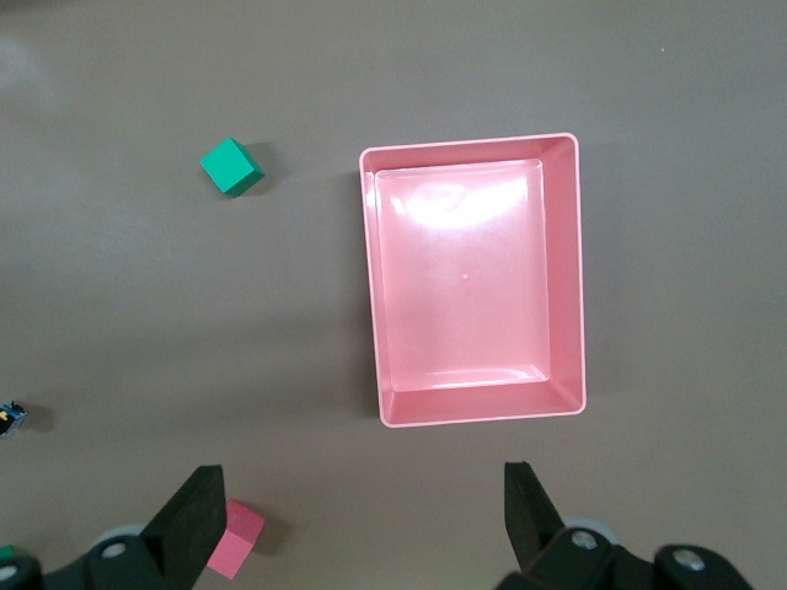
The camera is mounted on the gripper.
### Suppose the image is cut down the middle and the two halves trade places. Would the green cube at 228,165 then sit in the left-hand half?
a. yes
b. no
b

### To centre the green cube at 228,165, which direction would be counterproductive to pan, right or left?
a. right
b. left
a

